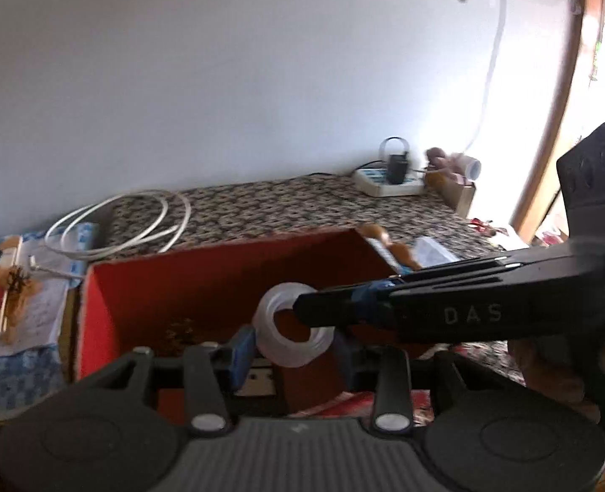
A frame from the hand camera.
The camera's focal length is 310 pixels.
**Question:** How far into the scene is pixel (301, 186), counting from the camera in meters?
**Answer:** About 0.718 metres.

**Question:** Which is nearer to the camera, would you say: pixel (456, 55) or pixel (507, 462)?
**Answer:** Pixel (507, 462).

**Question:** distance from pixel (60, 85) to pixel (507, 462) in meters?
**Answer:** About 0.719 metres.

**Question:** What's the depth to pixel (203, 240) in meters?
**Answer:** About 0.510 metres.

